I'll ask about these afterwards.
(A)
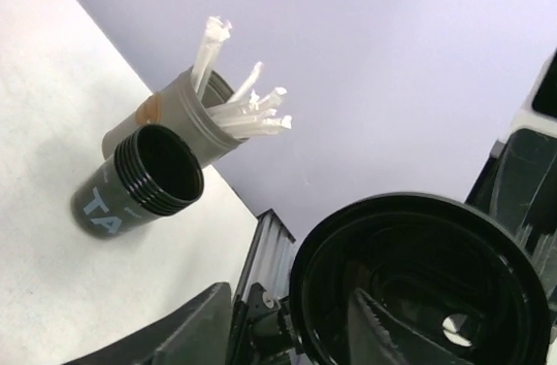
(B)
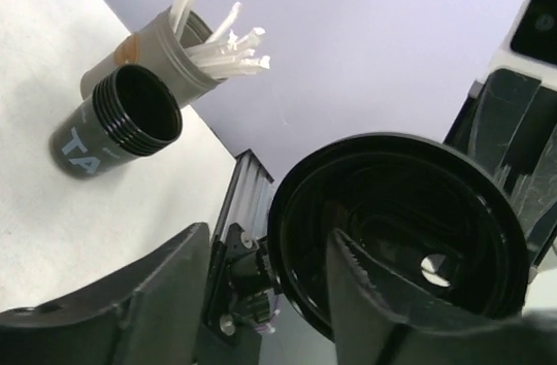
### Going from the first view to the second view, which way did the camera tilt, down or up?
down

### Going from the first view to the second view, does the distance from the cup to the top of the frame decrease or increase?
decrease

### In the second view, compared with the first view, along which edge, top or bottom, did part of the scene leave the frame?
top

